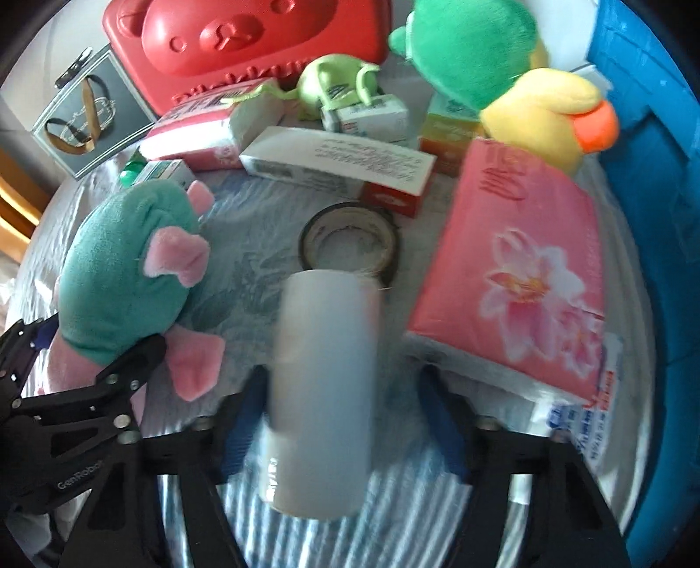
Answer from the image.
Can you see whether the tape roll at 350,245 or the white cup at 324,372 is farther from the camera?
tape roll
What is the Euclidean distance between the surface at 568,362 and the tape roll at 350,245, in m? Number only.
0.125
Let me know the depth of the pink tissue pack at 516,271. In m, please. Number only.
0.079
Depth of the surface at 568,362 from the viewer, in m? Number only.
0.068
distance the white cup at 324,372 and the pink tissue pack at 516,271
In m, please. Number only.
0.077
